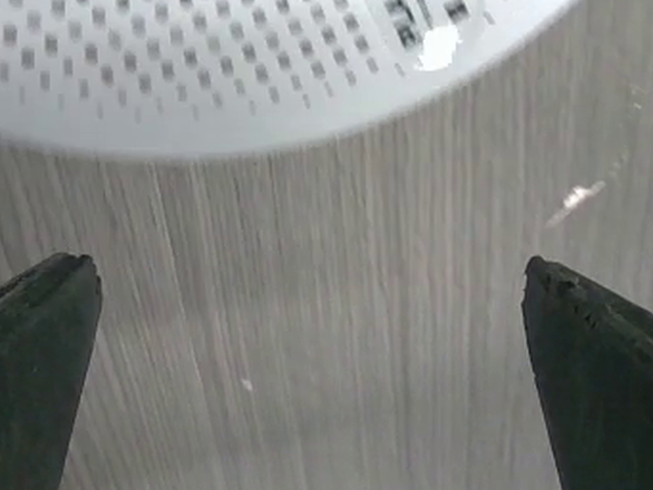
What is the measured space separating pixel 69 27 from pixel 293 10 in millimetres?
37

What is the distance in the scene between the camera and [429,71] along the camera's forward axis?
0.452ft

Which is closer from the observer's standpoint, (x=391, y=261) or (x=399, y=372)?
(x=391, y=261)

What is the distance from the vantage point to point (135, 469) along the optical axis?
266 mm

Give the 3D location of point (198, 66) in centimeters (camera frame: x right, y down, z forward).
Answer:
(-2.2, -3.1, 12.7)

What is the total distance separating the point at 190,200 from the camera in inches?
8.49

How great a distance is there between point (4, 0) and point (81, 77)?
0.66 inches

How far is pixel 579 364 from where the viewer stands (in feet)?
0.396

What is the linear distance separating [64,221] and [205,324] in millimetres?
56

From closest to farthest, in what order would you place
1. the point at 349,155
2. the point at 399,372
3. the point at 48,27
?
the point at 48,27, the point at 349,155, the point at 399,372

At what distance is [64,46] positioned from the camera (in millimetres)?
121

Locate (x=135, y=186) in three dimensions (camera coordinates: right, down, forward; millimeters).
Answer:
(-53, -17, 209)

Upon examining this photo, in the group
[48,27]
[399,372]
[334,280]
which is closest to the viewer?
[48,27]

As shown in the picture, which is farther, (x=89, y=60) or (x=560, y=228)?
(x=560, y=228)

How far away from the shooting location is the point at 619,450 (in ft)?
0.347

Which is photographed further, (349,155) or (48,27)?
(349,155)

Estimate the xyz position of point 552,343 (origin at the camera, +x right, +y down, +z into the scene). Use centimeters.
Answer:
(4.0, 1.7, 13.4)

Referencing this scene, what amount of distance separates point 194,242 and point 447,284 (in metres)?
0.087

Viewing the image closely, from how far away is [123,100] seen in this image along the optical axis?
0.128m

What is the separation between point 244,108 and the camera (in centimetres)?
13.3

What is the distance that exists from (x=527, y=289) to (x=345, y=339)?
11.4cm

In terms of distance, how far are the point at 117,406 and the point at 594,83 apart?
183 millimetres

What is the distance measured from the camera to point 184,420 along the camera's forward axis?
26.0 cm
